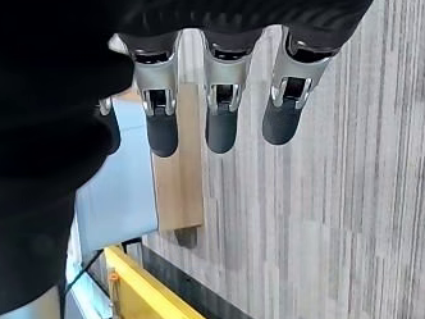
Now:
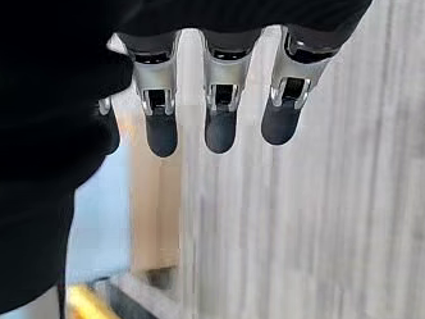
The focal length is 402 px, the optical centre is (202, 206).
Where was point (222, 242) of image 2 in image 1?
[242, 199]
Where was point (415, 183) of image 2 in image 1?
[417, 127]
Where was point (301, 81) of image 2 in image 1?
on the gripper
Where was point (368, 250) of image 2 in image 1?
[375, 195]
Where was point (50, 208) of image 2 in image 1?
on the gripper
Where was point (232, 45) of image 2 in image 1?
on the gripper
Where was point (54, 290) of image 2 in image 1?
on the gripper
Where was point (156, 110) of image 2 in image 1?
on the gripper
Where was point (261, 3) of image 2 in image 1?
on the gripper
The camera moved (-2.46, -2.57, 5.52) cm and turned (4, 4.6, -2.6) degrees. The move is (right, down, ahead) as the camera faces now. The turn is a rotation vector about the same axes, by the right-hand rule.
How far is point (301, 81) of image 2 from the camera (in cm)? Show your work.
Match in image 1: it moves with the camera, so can't triangulate
Depth by eye ~ 14.1 cm
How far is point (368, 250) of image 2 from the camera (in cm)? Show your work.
Match in image 1: (375, 195)
Lens distortion: small
Corrected for the turn = (375, 195) rotated by (-4, -4.6, 2.6) degrees = (338, 230)
Parallax in x = 338 - 368 = -30 px
Pixels from centre = 338 - 202 = 136 px
Depth = (focal length * move right - pixels from centre * move ahead) / parallax = (402 * (-2.46) - 136 * 5.52) / (-30) = (-988.92 - 750.72) / (-30) = -1739.64 / (-30) = 58.0 cm
